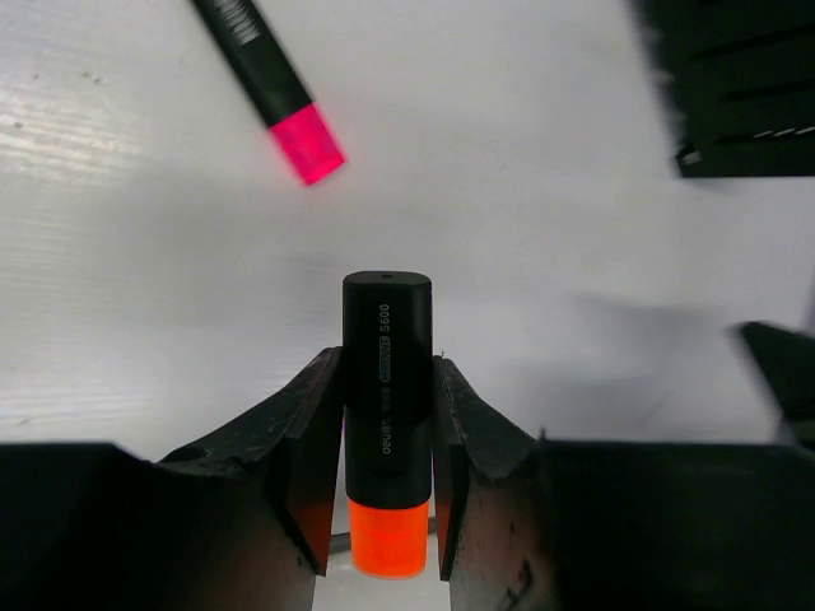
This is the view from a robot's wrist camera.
Jaw opening for the pink cap located at <301, 134>, in cm? Answer in a sentence. -> That'd be about 2.3 cm.
Quick one: depth of the orange-capped highlighter located at <386, 304>, in cm? Tell me briefly. -> Roughly 13.2 cm.
Tell me how far into the scene the pink-capped highlighter located at <287, 108> sits, measured from the camera. (in cm) Tell me briefly. -> Depth: 22.9 cm.
Please estimate how far the pink-capped highlighter located at <287, 108> lies from the pink cap located at <301, 134>. (in cm) Tell me briefly. -> roughly 1.3 cm
Please tell me the depth of the pink cap located at <301, 134> as seen from the camera. (in cm) Tell me briefly. -> 23.4 cm from the camera.
